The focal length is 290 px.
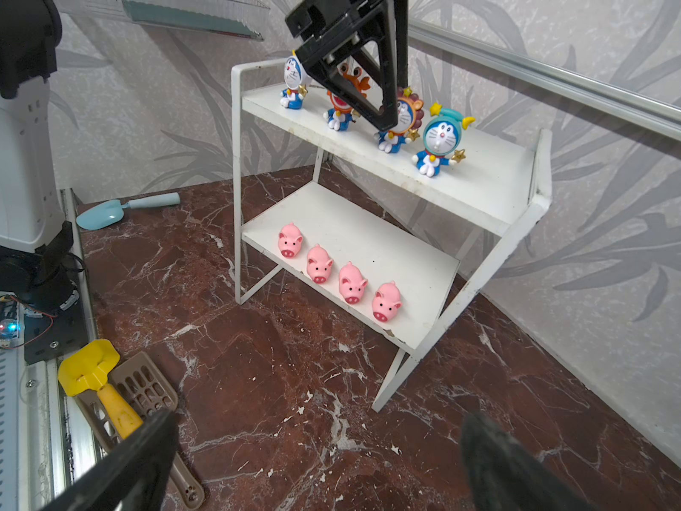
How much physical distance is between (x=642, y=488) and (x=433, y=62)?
0.797 metres

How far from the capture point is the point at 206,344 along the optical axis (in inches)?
17.58

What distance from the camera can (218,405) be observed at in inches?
15.42

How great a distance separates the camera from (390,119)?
235mm

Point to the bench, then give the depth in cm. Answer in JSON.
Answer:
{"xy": [315, 354], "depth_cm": 48.3}

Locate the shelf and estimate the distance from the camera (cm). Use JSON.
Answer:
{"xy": [491, 185], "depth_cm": 26.6}

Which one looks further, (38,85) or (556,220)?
(556,220)

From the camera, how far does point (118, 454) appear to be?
6.7cm

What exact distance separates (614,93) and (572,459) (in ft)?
1.699

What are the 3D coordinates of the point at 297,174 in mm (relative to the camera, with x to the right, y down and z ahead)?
(-137, -233, 878)

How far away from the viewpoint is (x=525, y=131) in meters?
0.584

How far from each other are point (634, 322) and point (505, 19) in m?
0.550

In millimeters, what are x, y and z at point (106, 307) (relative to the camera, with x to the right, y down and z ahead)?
(-393, 81, 445)

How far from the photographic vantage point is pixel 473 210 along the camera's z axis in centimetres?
23.2

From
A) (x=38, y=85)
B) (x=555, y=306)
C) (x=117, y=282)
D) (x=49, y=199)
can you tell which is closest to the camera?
(x=38, y=85)

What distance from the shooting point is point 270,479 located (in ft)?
1.153

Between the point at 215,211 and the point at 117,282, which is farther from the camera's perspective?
the point at 215,211

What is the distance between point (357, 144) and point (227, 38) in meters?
0.593

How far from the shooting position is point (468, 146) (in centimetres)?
32.7

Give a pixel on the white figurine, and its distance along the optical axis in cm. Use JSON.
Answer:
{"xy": [292, 75], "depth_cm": 27.7}
